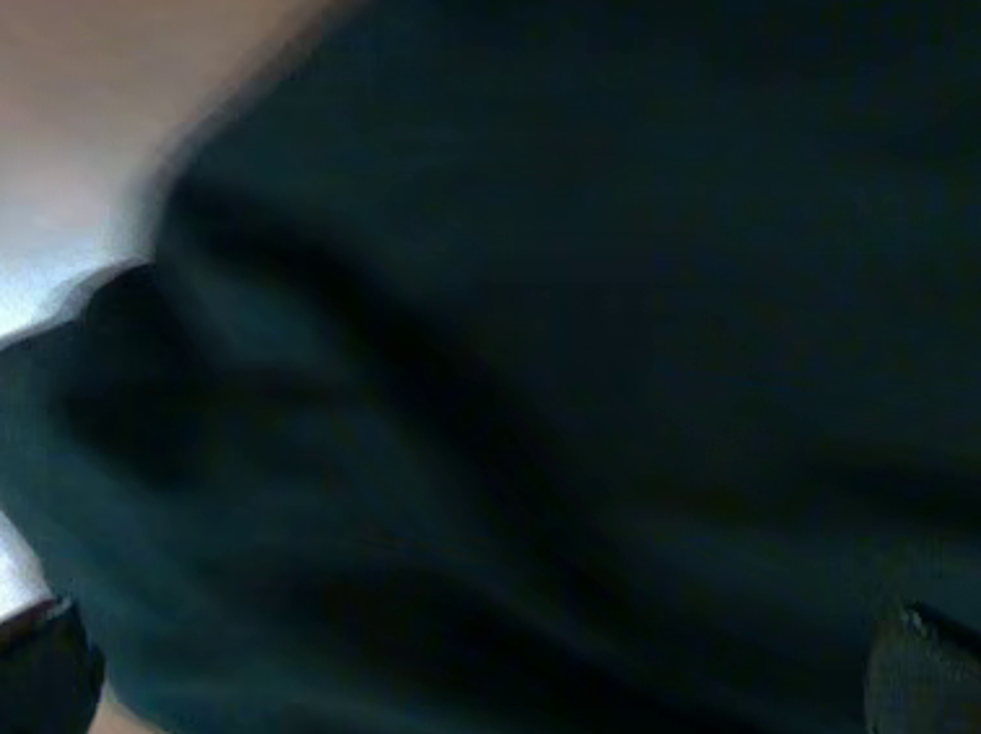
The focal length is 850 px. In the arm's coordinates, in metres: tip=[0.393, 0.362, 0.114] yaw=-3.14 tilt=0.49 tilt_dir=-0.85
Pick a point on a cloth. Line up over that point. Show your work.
Cloth: pixel (714, 302)
Going straight down, the gripper lands at: (642, 449)
Gap right in the image: about 0.016 m
Gap up in the image: about 0.037 m
Image right, in the arm's axes = (cos(yaw), sin(yaw)) = (cos(-3.14), sin(-3.14)) = (-1.000, -0.002)
Image up, in the arm's axes = (-sin(yaw), cos(yaw)) = (0.002, -1.000)
Move = gap right * image right + gap up * image up = 0.016 * (-1.000, -0.002) + 0.037 * (0.002, -1.000) = (-0.016, -0.037) m
Goal = tip + move = (0.393, 0.362) + (-0.016, -0.037) = (0.377, 0.325) m
Length of the move = sqrt((-0.016)^2 + (-0.037)^2) = 0.040 m
Lined up to begin with (within 0.02 m)? 0.040 >= 0.02, so no
